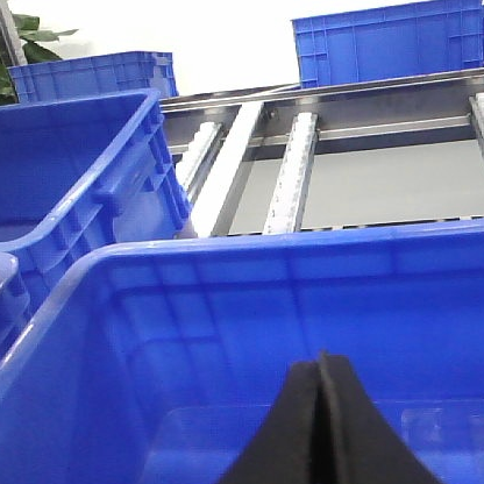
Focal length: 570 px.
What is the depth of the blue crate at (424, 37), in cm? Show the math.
True size ≈ 42.8 cm
Edge pixels: (298, 55), (482, 30)
Size in pixels = √((482 − 298)² + (55 − 30)²) = 186 px
Depth = focal length × true size ÷ size in pixels = 570 × 42.8 ÷ 186 = 131.2 cm
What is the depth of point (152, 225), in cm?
64.0
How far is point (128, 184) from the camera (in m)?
0.563
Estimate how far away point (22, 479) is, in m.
0.307
